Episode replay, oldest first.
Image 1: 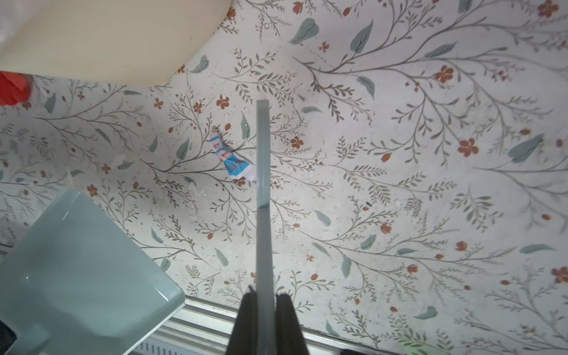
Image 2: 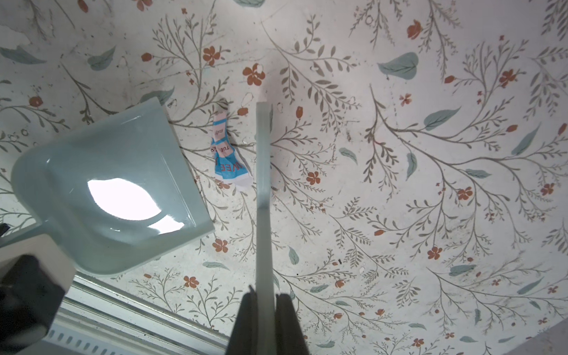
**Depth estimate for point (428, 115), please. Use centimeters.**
~22.1 centimeters

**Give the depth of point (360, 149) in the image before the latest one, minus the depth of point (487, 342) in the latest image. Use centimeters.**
-10.3 centimeters

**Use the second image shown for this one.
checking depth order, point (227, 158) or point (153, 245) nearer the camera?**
Point (227, 158)

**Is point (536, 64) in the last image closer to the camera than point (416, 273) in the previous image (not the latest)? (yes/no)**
Yes

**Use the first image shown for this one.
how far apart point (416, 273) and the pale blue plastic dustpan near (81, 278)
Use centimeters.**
~35.6 centimeters

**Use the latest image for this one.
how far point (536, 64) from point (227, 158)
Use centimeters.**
~27.4 centimeters

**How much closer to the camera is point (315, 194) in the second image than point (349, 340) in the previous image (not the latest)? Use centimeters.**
8.6 centimeters

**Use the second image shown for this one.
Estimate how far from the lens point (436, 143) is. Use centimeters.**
~23.4 centimeters

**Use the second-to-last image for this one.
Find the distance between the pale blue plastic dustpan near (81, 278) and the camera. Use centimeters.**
~19.9 centimeters

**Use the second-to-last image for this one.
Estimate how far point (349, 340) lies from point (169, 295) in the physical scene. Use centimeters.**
~25.3 centimeters

